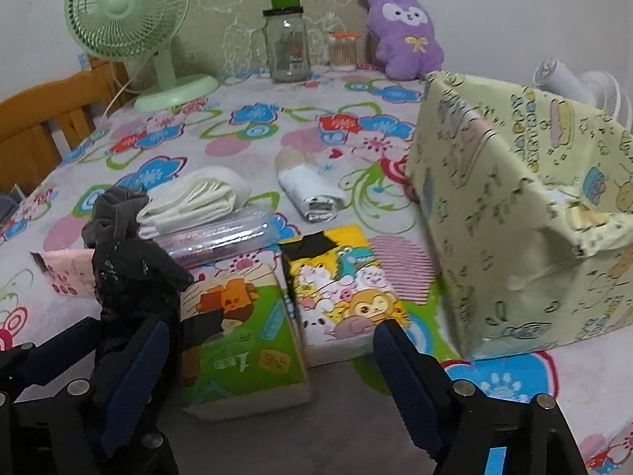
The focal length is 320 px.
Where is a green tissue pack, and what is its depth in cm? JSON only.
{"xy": [242, 340], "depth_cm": 13.4}
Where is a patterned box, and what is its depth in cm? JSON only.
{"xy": [539, 242], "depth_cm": 7.3}
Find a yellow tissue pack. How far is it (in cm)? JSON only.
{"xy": [342, 294], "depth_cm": 14.8}
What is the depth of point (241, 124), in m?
0.39
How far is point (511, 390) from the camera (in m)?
0.11
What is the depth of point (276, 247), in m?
0.21
